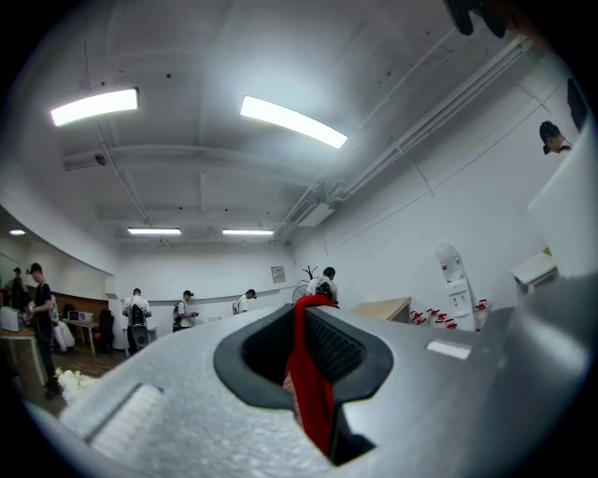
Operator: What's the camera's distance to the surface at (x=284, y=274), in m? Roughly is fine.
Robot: 4.91 m
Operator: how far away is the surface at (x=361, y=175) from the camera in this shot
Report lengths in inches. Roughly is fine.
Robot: 84 in
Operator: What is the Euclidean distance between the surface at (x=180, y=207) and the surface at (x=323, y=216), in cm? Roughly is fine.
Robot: 353 cm
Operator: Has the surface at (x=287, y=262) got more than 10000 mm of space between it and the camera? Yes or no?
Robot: no
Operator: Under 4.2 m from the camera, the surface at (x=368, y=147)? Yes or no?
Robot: yes
